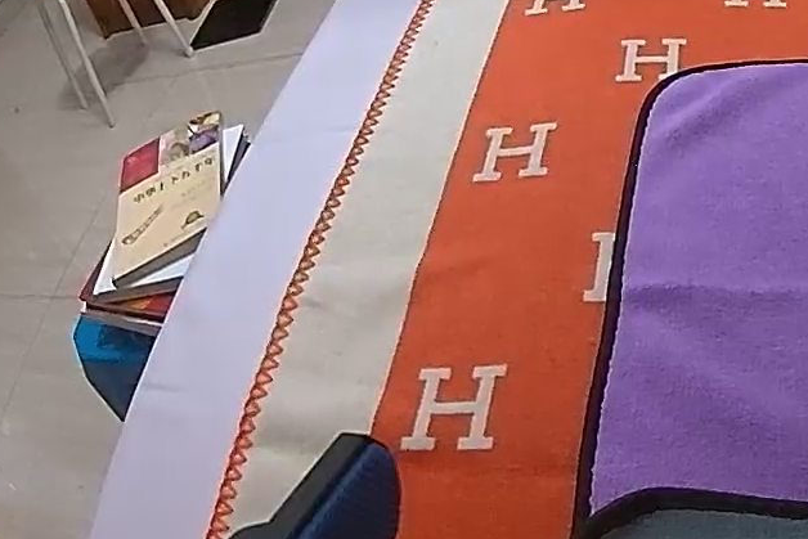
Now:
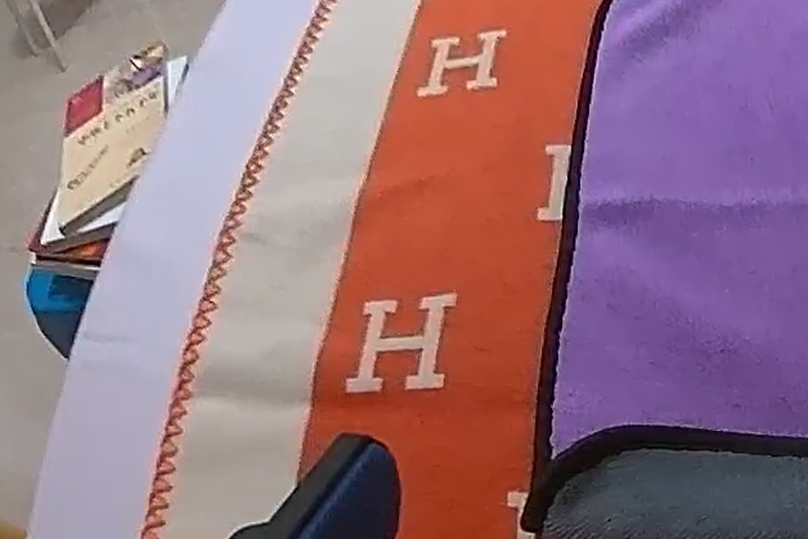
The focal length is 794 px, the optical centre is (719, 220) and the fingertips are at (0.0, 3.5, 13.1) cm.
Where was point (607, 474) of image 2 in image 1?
[640, 531]
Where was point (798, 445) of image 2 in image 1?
out of view
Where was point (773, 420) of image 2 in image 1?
[794, 486]
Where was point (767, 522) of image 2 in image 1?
out of view
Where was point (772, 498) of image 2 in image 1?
out of view
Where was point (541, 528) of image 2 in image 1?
out of view
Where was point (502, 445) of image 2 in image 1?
[544, 503]
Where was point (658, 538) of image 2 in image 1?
out of view
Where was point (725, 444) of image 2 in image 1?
[749, 507]
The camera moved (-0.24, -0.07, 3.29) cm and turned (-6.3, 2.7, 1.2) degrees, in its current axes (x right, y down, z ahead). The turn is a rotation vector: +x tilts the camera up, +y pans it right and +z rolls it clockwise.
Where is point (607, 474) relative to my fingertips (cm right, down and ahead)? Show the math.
Same point in image 1: (640, 531)
Lens distortion: too large to triangulate
Depth by eye ≈ 28.0 cm
Right of the camera ≈ -4.2 cm
Down from the camera ≈ 9.4 cm
Offset = (right, down, depth) − fingertips = (-4.2, 9.4, 28.0) − (0.0, 3.5, 13.1) = (-4.2, 5.9, 14.9) cm
Would closing now pinch that exact spot? no
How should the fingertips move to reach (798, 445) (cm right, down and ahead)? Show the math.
Same point in image 1: out of view, so can't triangulate
Depth by eye ≈ 29.6 cm
Right of the camera ≈ 3.0 cm
Down from the camera ≈ 8.7 cm
Offset = (right, down, depth) − fingertips = (3.0, 8.7, 29.6) − (0.0, 3.5, 13.1) = (3.0, 5.2, 16.5) cm
Would closing now pinch that exact spot? no
